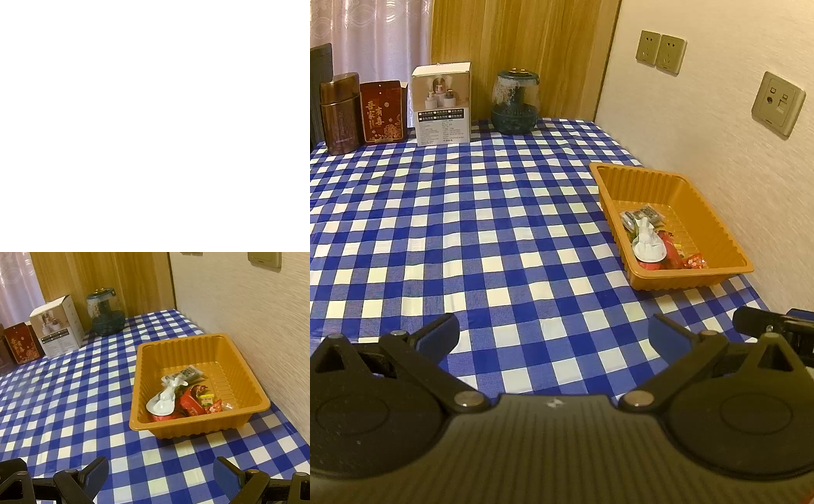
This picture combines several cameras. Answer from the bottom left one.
quick check: the wall near 307,337 or the spot at pixel 234,253 closer to cam? Answer: wall near 307,337
quick check: the box near 56,328 or the blue-and-white checked cloth near 68,410 closer to cam? Answer: blue-and-white checked cloth
quick check: the spot at pixel 121,302 or the spot at pixel 300,476 closer to cam? Answer: spot at pixel 300,476
